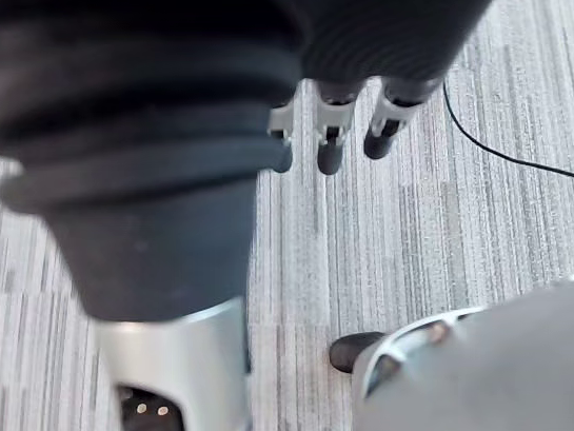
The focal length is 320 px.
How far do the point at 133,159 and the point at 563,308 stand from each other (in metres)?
0.196

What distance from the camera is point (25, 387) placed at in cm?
68.9

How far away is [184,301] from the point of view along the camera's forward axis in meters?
0.069

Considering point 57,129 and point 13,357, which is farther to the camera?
point 13,357

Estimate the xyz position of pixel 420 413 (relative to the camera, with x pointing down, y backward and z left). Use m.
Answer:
(0.109, -0.167, -0.074)

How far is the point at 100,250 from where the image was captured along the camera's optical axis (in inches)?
2.61

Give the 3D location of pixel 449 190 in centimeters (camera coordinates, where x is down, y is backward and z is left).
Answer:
(-4.4, -57.2, -28.7)

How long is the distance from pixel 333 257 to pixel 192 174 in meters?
0.545

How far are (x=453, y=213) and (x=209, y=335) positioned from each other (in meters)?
0.575

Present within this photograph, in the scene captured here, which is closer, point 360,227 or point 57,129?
point 57,129

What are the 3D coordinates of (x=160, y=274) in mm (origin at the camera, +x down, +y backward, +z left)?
(12, -65, 27)

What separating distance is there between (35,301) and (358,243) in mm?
778

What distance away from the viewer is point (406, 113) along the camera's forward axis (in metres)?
0.160

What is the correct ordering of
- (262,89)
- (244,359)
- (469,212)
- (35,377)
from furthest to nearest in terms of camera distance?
(35,377) → (469,212) → (244,359) → (262,89)

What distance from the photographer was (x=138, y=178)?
0.056m

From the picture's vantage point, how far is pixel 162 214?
5.9 centimetres

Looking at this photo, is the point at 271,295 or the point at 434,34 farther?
the point at 271,295

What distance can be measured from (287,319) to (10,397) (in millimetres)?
708

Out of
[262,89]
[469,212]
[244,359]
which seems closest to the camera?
[262,89]

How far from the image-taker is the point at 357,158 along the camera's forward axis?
632 mm

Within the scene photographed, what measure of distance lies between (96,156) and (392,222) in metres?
0.557

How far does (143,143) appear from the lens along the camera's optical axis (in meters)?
0.056

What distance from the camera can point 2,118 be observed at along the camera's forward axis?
0.073m
